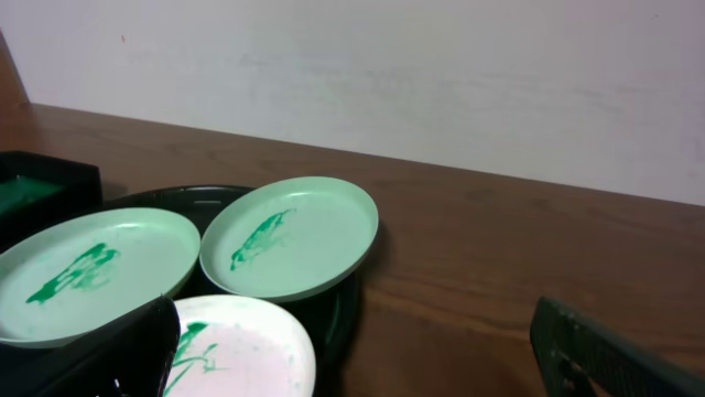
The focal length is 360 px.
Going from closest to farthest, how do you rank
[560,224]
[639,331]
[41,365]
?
[41,365], [639,331], [560,224]

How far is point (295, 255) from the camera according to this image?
14.02 inches

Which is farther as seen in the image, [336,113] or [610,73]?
[336,113]

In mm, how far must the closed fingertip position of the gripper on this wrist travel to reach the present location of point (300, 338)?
171

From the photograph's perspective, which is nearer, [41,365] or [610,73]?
[41,365]

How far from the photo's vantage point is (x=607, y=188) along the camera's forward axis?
0.54 m

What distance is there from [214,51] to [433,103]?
40.4 centimetres

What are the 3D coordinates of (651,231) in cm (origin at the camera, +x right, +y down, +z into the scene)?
(38.1, 4.3, 44.6)

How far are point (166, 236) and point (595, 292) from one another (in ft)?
1.48

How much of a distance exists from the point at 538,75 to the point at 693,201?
0.943 feet

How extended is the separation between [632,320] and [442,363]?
0.619ft

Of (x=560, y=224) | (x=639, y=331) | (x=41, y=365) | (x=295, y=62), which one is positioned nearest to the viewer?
(x=41, y=365)

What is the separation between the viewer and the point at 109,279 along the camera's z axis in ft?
1.10

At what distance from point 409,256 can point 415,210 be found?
0.10 meters

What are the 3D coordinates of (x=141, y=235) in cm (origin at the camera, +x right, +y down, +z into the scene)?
(-23.2, 4.3, 39.7)

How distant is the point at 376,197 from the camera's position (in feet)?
1.66

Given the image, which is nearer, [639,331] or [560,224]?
[639,331]

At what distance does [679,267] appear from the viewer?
38.5 cm

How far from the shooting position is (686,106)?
0.46 metres

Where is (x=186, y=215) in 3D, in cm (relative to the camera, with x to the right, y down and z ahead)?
(-20.2, 2.3, 44.2)

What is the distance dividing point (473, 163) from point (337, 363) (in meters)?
0.42

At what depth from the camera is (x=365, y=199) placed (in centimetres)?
39.4

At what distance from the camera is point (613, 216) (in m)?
0.47

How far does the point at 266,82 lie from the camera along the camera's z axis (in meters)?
0.64

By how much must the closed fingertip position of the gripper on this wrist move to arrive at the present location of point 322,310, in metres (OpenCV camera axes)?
(-0.023, 0.064, 0.218)

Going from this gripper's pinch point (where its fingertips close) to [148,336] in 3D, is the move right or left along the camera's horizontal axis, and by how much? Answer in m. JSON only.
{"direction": "left", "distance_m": 0.047}

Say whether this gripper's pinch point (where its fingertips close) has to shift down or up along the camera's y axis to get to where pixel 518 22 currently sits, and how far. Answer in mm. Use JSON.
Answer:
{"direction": "up", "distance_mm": 270}
